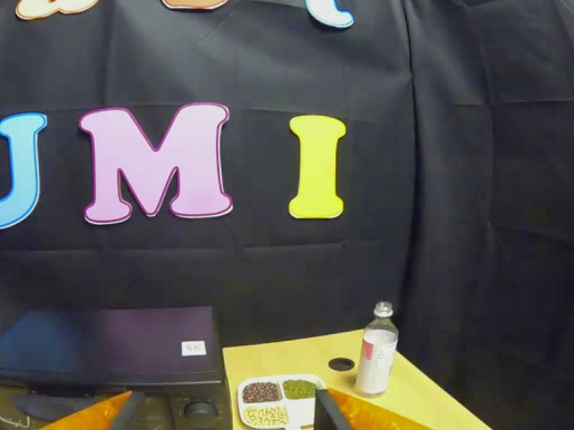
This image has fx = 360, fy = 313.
Is the separation between the oven at (x=105, y=380) and the camera under 10 cm?
no
Let me know the depth of the bottle at (x=378, y=349).
about 55.0 cm
The point at (x=312, y=296) nearer to the lens than the tray at (x=280, y=399)?
no
camera to the point at (x=3, y=30) distance pls
about 64.8 cm
In the actual world, the tray at (x=280, y=399) is how far from the bottle at (x=378, y=349)?
about 18.5 cm
Distance of the point at (x=486, y=233) from the lens?
about 94.2 cm
I'm wondering how far the point at (x=7, y=46) is from the oven at (x=105, y=380).
about 98.4 cm
From where the camera is, is the point at (x=297, y=60) the more distant one compared to the point at (x=100, y=101)?
yes
